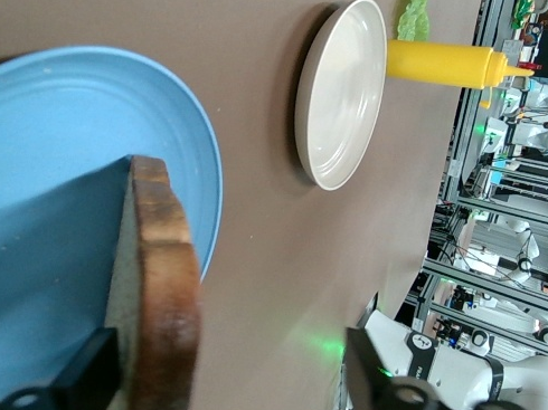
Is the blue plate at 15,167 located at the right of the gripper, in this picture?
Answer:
no
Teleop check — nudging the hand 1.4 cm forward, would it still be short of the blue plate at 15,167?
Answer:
yes
